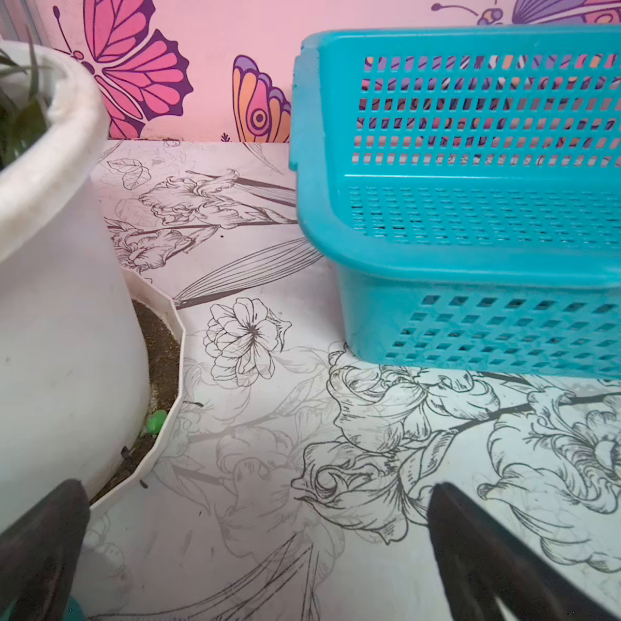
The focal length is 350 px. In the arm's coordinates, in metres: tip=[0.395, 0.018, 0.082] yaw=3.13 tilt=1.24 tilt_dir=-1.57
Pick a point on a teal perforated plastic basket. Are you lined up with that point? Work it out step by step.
Teal perforated plastic basket: pixel (535, 199)
Where the gripper would land if lowered straight down: (263, 558)
Error right in the picture ≈ 0.238 m
Error up in the picture ≈ 0.239 m
Picture right, in the arm's axes = (cos(yaw), sin(yaw)) = (cos(3.13), sin(3.13)) = (-1.000, 0.012)
Picture up, in the arm's axes = (-sin(yaw), cos(yaw)) = (-0.012, -1.000)
Move = error right * picture right + error up * picture up = 0.238 * (-1.000, 0.012) + 0.239 * (-0.012, -1.000) = (-0.241, -0.236) m
Target = tip + move = (0.395, 0.018) + (-0.241, -0.236) = (0.154, -0.218) m
Length of the move = sqrt((-0.241)^2 + (-0.236)^2) = 0.337 m
Lined up (within 0.02 m)? 0.337 >= 0.02, so no
